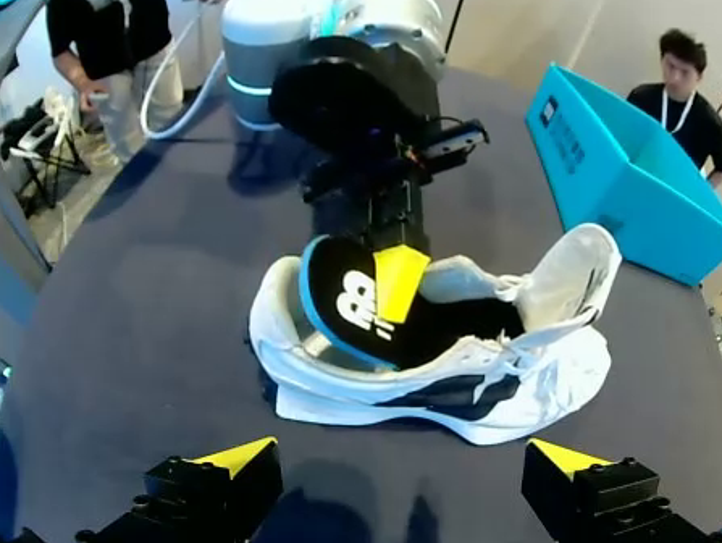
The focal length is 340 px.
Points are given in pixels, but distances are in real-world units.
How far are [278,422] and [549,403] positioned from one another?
20.5cm

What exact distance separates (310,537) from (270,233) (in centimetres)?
27.9

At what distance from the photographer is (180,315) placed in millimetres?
280

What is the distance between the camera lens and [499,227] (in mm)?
381

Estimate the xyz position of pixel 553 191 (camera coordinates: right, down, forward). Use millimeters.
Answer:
(282, -130, 445)

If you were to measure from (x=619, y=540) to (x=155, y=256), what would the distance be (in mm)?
398

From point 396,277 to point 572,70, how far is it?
5.941 ft

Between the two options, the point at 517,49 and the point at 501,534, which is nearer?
the point at 501,534

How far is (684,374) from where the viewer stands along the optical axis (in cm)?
27.8

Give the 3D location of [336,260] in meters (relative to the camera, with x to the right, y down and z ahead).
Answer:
(-0.012, -0.005, 0.165)

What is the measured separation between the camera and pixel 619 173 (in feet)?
0.952

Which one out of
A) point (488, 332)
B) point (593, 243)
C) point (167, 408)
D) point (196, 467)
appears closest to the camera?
point (196, 467)

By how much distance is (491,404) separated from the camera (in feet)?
0.670

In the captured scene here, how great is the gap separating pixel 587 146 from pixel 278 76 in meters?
0.395

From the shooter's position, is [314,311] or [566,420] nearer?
[314,311]

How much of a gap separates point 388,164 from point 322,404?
163mm

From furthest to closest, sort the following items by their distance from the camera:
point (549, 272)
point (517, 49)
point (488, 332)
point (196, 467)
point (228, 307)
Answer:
point (517, 49)
point (228, 307)
point (488, 332)
point (549, 272)
point (196, 467)

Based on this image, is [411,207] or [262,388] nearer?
[411,207]

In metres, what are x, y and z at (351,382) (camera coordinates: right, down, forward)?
(-0.006, 0.060, 0.178)

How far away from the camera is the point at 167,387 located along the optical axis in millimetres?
241

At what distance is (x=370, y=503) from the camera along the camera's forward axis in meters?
0.202

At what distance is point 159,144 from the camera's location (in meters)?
0.443

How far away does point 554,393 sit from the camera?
207 millimetres
